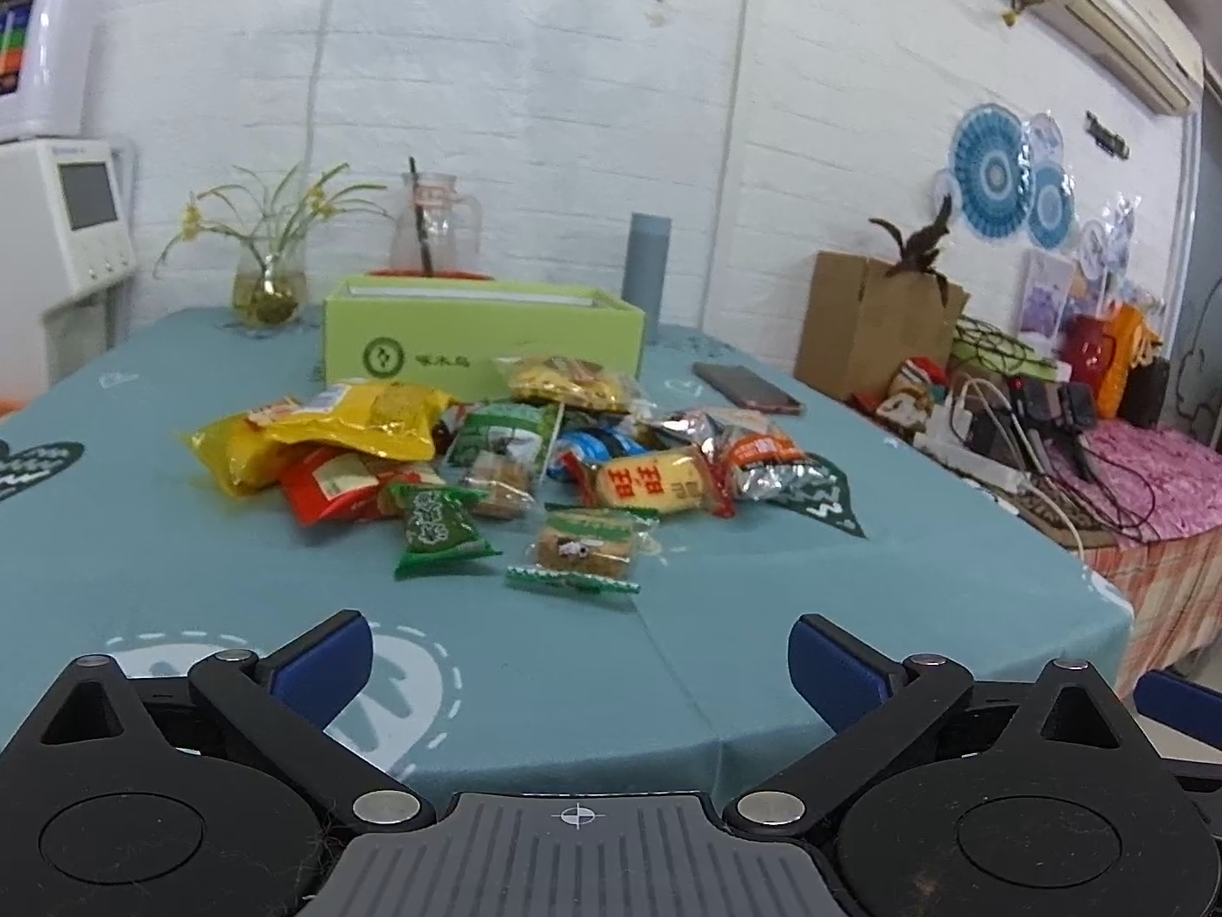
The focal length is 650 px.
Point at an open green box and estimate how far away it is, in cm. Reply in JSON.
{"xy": [485, 336], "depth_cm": 54.2}
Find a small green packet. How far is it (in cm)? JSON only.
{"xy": [437, 529], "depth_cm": 31.5}
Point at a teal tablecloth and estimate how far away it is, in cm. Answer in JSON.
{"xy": [91, 581], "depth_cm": 25.7}
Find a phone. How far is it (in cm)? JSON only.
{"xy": [747, 389], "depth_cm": 70.7}
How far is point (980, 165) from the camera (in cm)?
112.7
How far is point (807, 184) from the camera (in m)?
1.059
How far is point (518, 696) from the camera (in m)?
0.249
